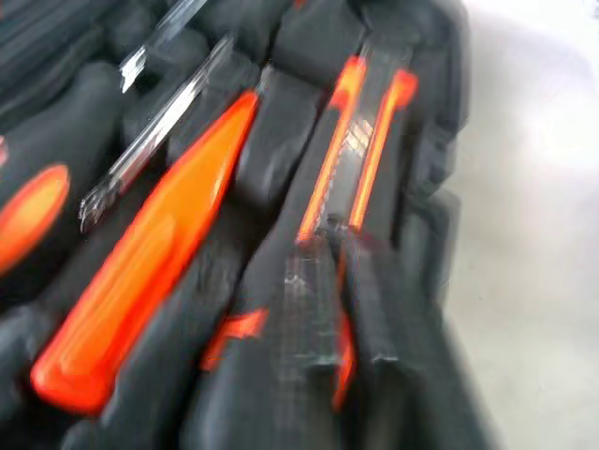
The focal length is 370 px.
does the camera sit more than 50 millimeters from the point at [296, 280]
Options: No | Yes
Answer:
Yes
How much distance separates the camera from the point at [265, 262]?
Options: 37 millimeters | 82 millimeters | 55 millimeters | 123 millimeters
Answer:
82 millimeters
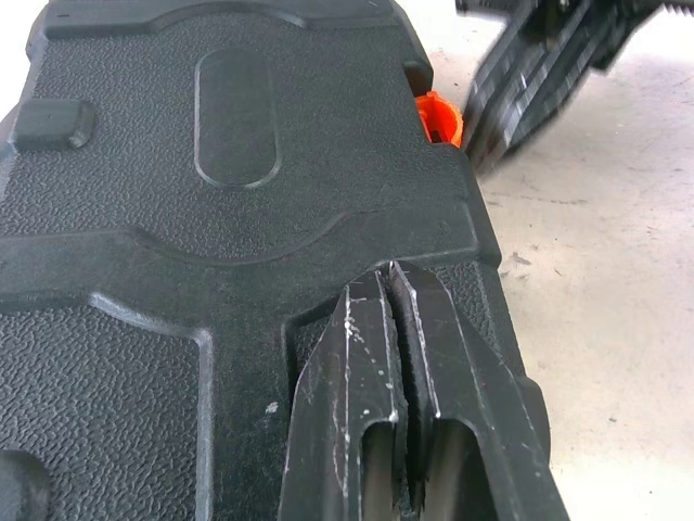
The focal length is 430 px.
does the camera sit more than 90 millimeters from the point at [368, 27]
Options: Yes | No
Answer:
Yes
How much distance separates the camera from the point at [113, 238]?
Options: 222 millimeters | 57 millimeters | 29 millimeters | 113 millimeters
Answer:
113 millimeters
